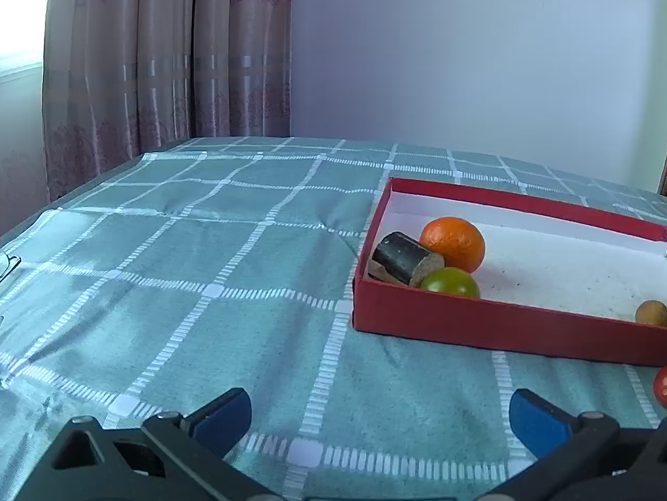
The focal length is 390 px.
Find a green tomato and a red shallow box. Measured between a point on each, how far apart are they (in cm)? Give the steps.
Green tomato: pixel (449, 279), depth ~ 21.0 cm
Red shallow box: pixel (564, 277), depth ~ 28.4 cm
Difference across the image ~ 10.6 cm
Depth difference = 28.4 - 21.0 = 7.4 cm
Total distance = sqrt(difference across the image**2 + depth difference**2) = sqrt(10.6**2 + 7.4**2) = 12.9 cm
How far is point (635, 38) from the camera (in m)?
0.74
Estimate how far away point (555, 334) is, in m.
0.20
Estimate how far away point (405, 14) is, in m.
0.95
